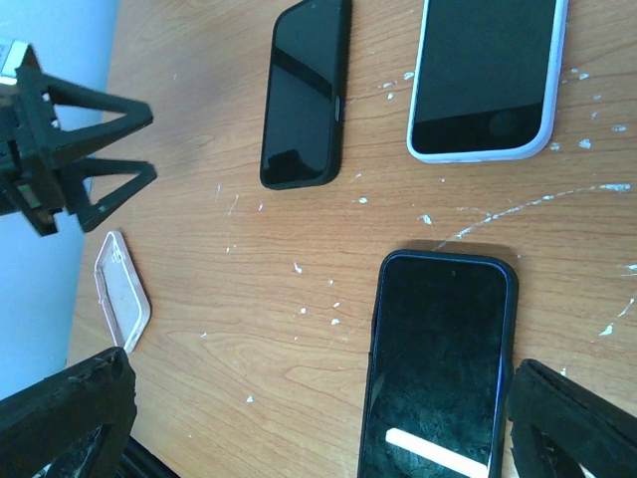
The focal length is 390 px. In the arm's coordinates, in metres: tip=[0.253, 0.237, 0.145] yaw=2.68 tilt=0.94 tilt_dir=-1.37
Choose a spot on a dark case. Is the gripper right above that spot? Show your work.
Dark case: at (443, 368)
Where the gripper would land: (490, 342)
Offset right in the image ~ -0.025 m
Offset up in the image ~ -0.015 m
Image right, in the arm's axes = (cos(yaw), sin(yaw)) = (cos(2.68), sin(2.68)) = (-0.895, 0.445)
Image up, in the arm's axes = (-sin(yaw), cos(yaw)) = (-0.445, -0.895)
Move = offset right * image right + offset up * image up = -0.025 * (-0.895, 0.445) + (-0.015) * (-0.445, -0.895) = (0.029, 0.002) m
New position = tip + move = (0.253, 0.237) + (0.029, 0.002) = (0.282, 0.239) m
Length of the move = sqrt(0.029**2 + 0.002**2) = 0.029 m
Lined up (within 0.02 m)? 0.029 >= 0.02, so no
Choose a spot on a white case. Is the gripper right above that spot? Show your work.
White case: at (488, 75)
Where the gripper would land: (490, 342)
Offset right in the image ~ 0.013 m
Offset up in the image ~ 0.136 m
Image right, in the arm's axes = (cos(yaw), sin(yaw)) = (cos(2.68), sin(2.68)) = (-0.895, 0.445)
Image up, in the arm's axes = (-sin(yaw), cos(yaw)) = (-0.445, -0.895)
Move = offset right * image right + offset up * image up = 0.013 * (-0.895, 0.445) + 0.136 * (-0.445, -0.895) = (-0.072, -0.116) m
New position = tip + move = (0.253, 0.237) + (-0.072, -0.116) = (0.181, 0.121) m
Length of the move = sqrt((-0.072)**2 + (-0.116)**2) = 0.137 m
Lined up (within 0.02 m)? 0.137 >= 0.02, so no
